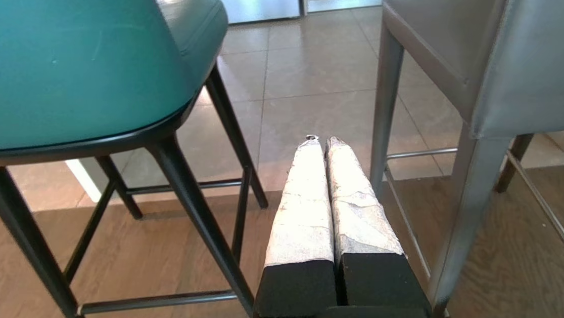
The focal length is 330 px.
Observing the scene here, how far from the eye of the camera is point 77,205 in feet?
3.605

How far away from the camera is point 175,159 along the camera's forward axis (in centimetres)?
46.7

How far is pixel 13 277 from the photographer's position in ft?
3.014

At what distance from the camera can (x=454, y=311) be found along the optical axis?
70.7 centimetres

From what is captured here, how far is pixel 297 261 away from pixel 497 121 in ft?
1.090

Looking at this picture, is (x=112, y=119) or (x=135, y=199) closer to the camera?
(x=112, y=119)

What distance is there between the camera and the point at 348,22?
83.03 inches

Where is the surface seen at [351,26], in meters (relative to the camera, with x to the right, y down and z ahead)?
(0.437, -0.823, 2.045)

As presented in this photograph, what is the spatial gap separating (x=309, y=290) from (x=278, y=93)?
4.896ft

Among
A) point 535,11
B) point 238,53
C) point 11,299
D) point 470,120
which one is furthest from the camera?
point 238,53

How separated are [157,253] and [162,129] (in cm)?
62.2

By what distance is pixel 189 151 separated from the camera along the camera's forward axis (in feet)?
4.167

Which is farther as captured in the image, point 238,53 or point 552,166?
point 238,53

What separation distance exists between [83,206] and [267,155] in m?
0.633

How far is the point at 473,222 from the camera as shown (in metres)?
0.419

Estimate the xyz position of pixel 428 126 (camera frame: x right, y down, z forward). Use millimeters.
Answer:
(542, -120, 1196)

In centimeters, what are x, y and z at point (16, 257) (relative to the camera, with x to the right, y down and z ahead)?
(-77.3, 28.8, 97.1)

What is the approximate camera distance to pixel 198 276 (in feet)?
2.775

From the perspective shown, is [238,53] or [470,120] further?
[238,53]

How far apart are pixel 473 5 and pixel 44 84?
595 millimetres

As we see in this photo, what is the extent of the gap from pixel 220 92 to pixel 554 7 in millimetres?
565

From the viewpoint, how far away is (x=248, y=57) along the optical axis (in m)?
1.862

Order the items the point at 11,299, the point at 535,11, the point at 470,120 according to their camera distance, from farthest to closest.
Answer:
the point at 11,299 → the point at 470,120 → the point at 535,11
